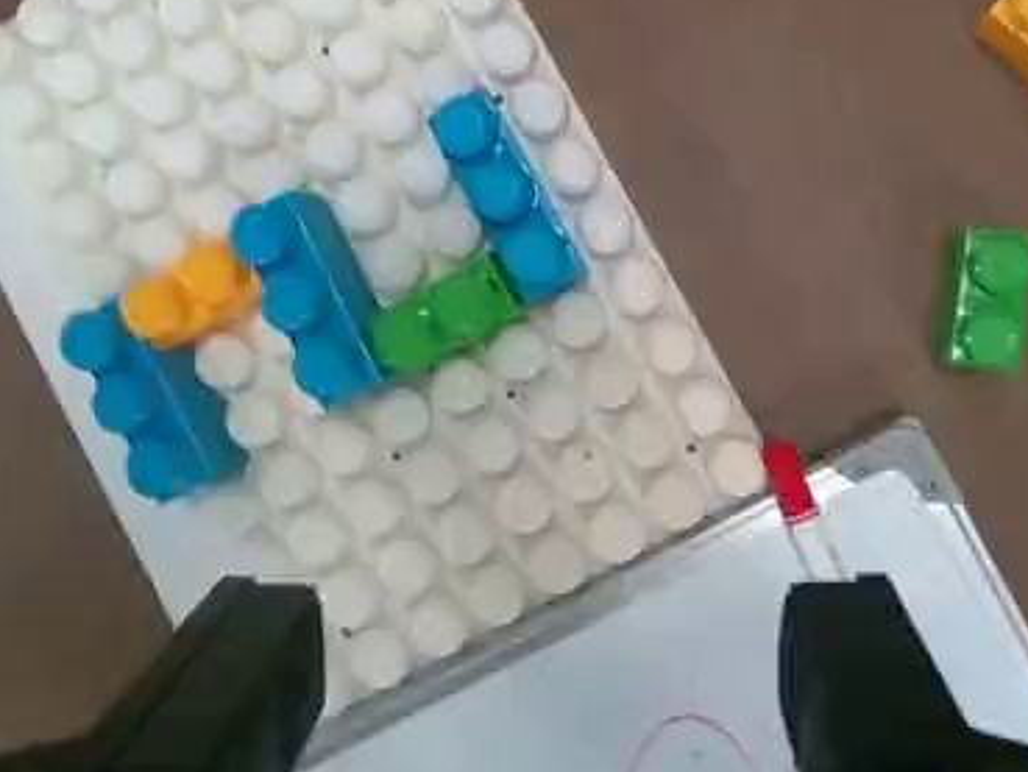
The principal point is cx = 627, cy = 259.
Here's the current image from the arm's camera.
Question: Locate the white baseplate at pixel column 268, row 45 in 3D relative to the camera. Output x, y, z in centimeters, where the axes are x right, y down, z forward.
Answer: [-17.0, -10.1, 51.0]

